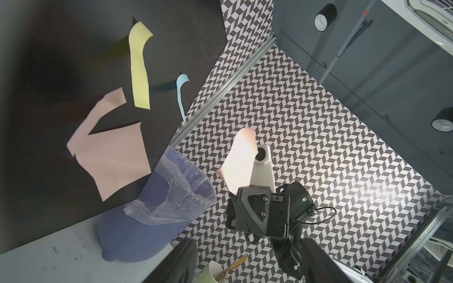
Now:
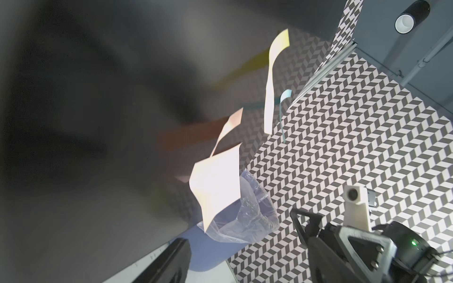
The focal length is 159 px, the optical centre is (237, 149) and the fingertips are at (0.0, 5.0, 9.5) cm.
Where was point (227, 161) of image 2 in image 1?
[126, 139]
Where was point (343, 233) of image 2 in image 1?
[244, 195]
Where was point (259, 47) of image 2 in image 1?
[119, 35]
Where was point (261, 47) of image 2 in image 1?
[121, 35]
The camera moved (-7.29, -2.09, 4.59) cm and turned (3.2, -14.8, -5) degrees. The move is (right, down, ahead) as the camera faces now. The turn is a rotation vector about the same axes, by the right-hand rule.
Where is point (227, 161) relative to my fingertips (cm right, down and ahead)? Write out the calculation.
Match in image 1: (126, 139)
Lens distortion: small
Corrected for the turn = (126, 139) rotated by (-3.2, 14.8, 5) degrees = (180, 142)
Parallax in x = 180 − 227 = -47 px
Pixels from centre = 180 − 237 = -57 px
Depth = (focal length × move right − pixels from centre × move ahead) / parallax = (159 × (-7.29) − (-57) × 4.59) / (-47) = (-1159.11 − (-261.63)) / (-47) = -897.48 / (-47) = 19.1 cm
Right of the camera = (x − centre x) × depth / focal length = (227 − 237) × 19.1 / 159 = -1.2 cm
Down from the camera = (y − centre y) × depth / focal length = (161 − 149) × 19.1 / 159 = 1.4 cm
Offset = (right, down, depth) − fingertips = (-1.2, 1.4, 19.1) − (0.0, 5.0, 9.5) = (-1.2, -3.6, 9.6) cm
Would closing now pinch that exact spot? no
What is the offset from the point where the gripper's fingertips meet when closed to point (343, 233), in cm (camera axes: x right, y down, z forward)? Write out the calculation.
Match in image 1: (244, 195)
Lens distortion: small
Corrected for the turn = (244, 195) rotated by (-3.2, 14.8, 5) degrees = (282, 209)
Parallax in x = 282 − 343 = -61 px
Pixels from centre = 282 − 237 = 45 px
Depth = (focal length × move right − pixels from centre × move ahead) / parallax = (159 × (-7.29) − 45 × 4.59) / (-61) = (-1159.11 − 206.55) / (-61) = -1365.66 / (-61) = 22.4 cm
Right of the camera ≈ 14.8 cm
Down from the camera ≈ 11.1 cm
Offset = (right, down, depth) − fingertips = (14.8, 11.1, 22.4) − (0.0, 5.0, 9.5) = (14.8, 6.1, 12.9) cm
Would closing now pinch that exact spot? no
